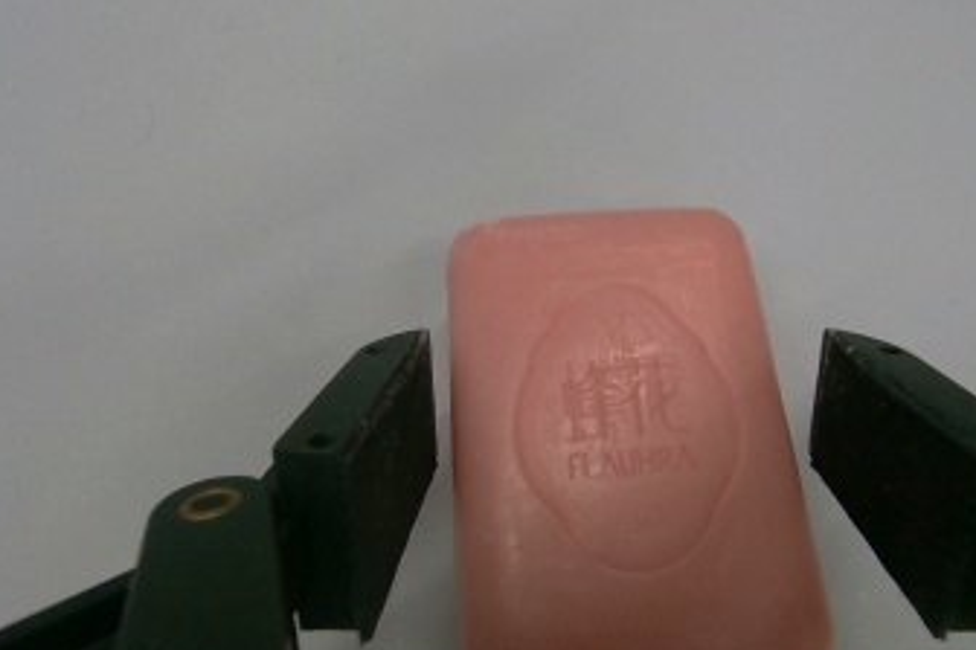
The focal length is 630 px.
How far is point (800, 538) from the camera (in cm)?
8.6
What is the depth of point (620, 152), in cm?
14.7
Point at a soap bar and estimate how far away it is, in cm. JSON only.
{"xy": [625, 323], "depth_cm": 10.0}
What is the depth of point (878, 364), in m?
0.084
